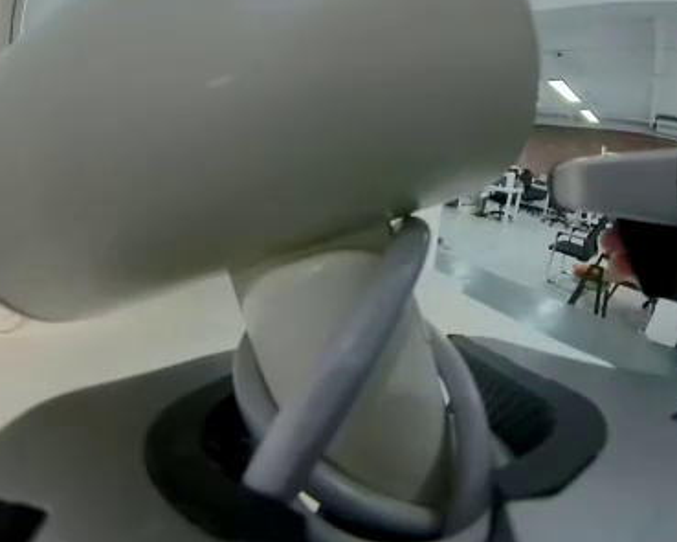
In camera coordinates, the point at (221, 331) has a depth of 13 in.
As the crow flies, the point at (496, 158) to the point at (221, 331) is 13 in.
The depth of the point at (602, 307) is 75 in.
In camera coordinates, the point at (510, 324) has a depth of 19 in.
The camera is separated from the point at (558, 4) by 40 in.
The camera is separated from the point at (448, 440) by 3 in.
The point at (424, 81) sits 2 in from the camera.
